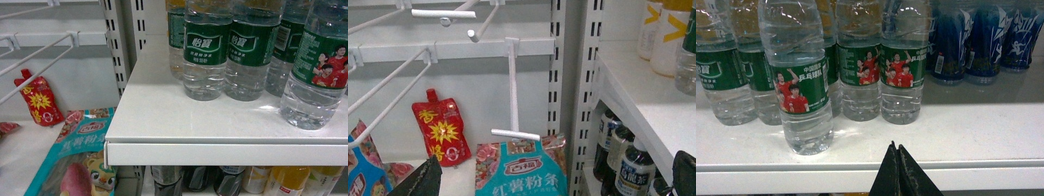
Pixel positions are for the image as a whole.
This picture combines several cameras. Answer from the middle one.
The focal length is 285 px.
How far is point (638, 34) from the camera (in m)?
0.545
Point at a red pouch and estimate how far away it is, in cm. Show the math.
Location: (442, 128)
Edges: (422, 134), (462, 120)
Span in the image = sqrt((462 - 422)^2 + (134 - 120)^2) = 42 px
Real span: about 9.0 cm
Distance = focal length * real span / span in the image = 285 * 9.0 / 42 = 61.1 cm
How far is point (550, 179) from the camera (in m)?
0.518
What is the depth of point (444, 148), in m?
0.605
